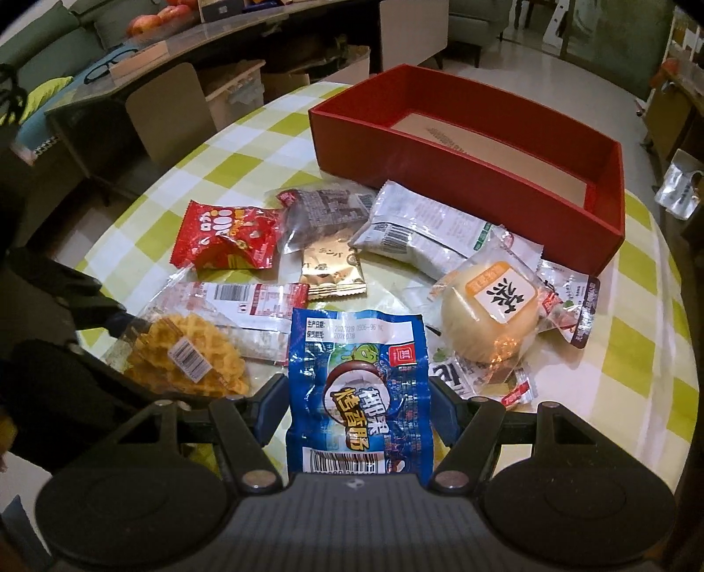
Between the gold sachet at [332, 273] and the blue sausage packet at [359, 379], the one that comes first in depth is the blue sausage packet.
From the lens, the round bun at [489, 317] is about 161 mm away.
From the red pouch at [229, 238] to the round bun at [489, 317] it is 202 mm.
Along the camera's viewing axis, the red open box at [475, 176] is 217 mm out.
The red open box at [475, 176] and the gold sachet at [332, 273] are 131 mm apart.
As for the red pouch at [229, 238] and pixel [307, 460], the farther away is the red pouch at [229, 238].
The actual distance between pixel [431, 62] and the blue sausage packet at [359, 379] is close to 1491 mm.
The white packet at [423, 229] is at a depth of 230 mm.
